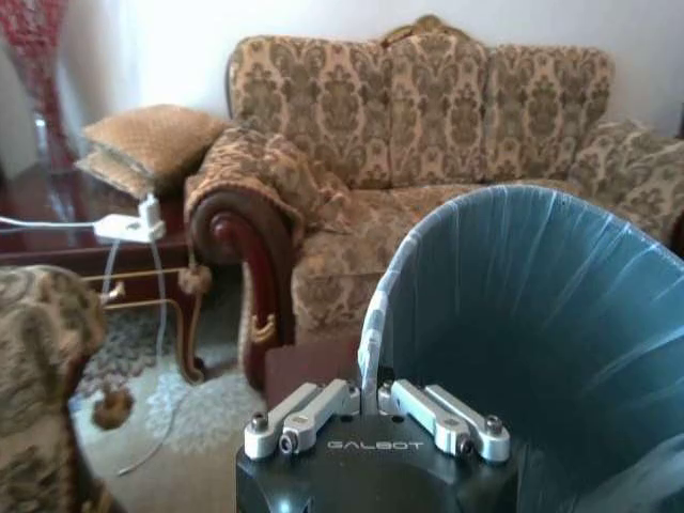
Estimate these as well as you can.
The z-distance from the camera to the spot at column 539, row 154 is 191.4 centimetres.
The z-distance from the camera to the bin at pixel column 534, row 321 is 26.7 centimetres.
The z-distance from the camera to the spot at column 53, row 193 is 141.0 centimetres.
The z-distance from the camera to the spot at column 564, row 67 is 185.0 centimetres.
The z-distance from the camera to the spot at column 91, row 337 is 74.6 centimetres.
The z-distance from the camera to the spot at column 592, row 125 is 196.0 centimetres.
